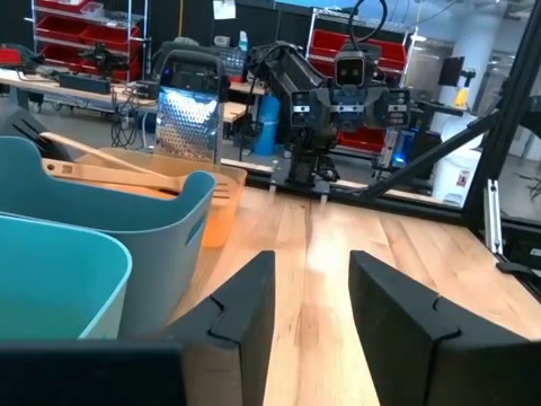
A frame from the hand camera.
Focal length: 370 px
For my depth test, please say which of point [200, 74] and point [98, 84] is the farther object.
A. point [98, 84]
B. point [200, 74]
A.
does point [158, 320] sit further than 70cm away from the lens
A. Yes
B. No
B.
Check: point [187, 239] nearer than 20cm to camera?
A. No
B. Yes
A.
